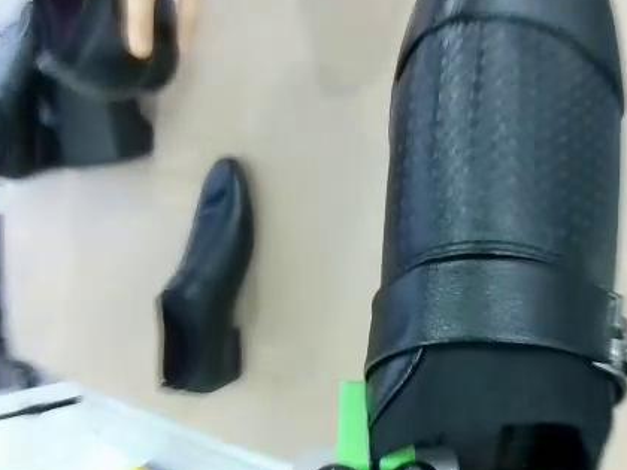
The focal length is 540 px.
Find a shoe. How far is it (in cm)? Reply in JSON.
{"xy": [196, 303], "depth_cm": 54.9}
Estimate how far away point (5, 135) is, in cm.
62.3
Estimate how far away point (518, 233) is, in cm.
12.4
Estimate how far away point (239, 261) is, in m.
0.59
